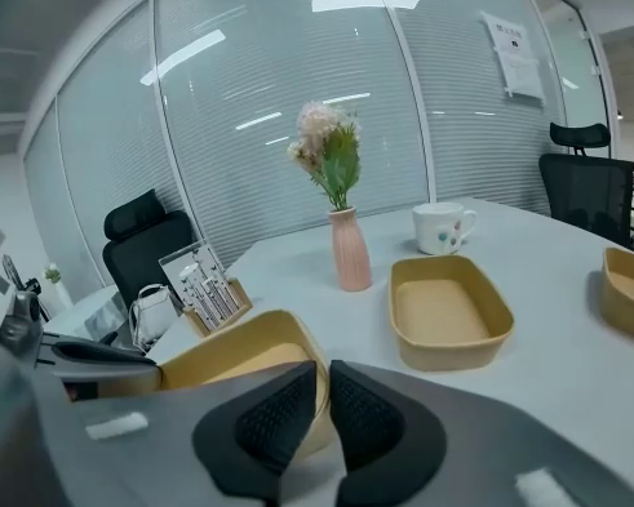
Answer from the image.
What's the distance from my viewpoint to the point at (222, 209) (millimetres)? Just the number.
845
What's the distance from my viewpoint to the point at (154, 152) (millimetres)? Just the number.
751
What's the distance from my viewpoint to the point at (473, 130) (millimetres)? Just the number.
654
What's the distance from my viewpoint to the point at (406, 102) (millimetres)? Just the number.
645
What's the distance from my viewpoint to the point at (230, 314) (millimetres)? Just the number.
309
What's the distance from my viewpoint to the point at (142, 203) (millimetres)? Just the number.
757
